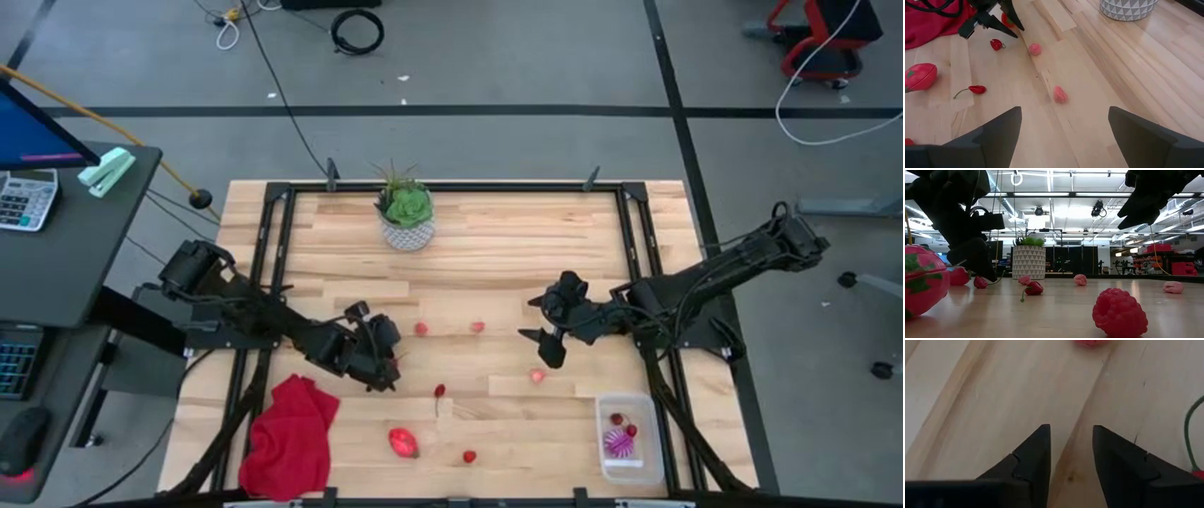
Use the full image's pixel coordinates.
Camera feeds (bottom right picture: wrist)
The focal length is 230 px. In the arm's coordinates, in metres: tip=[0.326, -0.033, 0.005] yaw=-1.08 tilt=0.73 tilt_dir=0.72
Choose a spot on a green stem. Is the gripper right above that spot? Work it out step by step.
Green stem: pixel (1187, 433)
Spot straight below the gripper: (1075, 442)
Offset right in the image ≈ 0.056 m
Offset up in the image ≈ 0.002 m
Image right, in the arm's axes = (cos(yaw), sin(yaw)) = (cos(-1.08), sin(-1.08)) = (0.471, -0.882)
Image up, in the arm's axes = (-sin(yaw), cos(yaw)) = (0.882, 0.471)
Move = offset right × image right + offset up × image up = 0.056 × (0.471, -0.882) + 0.002 × (0.882, 0.471) = (0.028, -0.048) m
Goal = tip + move = (0.326, -0.033) + (0.028, -0.048) = (0.354, -0.081) m
Distance to move = √(0.028² + (-0.048)²) = 0.056 m
Lined up (within 0.02 m)? 0.056 ≥ 0.02, so no
